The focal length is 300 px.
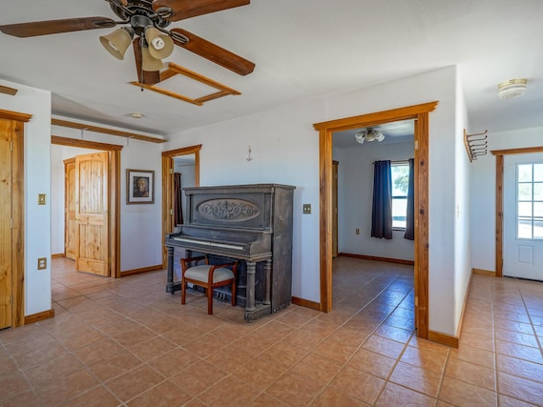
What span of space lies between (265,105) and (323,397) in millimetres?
2931

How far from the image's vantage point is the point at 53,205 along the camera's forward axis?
20.8 ft

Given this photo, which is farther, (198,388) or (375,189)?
(375,189)

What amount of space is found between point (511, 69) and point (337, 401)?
9.76 ft

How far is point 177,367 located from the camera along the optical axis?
216 centimetres

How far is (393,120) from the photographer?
9.09 ft

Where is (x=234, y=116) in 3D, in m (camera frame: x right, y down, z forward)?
(-0.50, -1.17, 4.00)

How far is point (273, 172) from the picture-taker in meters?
3.62

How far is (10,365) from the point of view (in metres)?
2.19

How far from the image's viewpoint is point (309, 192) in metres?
3.31

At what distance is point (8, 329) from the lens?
2.82 m

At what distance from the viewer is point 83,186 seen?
5032mm

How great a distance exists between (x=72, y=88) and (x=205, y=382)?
300cm

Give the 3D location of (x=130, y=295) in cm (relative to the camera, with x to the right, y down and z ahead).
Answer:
(-176, 116, 375)

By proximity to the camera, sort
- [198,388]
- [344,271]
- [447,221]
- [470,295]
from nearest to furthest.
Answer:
[198,388] < [447,221] < [470,295] < [344,271]

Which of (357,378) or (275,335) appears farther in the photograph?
(275,335)

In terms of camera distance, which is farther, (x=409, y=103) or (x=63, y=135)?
(x=63, y=135)

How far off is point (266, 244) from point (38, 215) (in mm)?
2315

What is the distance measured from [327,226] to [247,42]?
192cm

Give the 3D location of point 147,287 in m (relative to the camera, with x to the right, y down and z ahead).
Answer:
(-1.70, 1.16, 4.11)

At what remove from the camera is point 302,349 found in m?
2.41

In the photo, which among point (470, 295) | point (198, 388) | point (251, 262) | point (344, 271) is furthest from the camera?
point (344, 271)

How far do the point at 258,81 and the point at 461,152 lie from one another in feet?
6.69
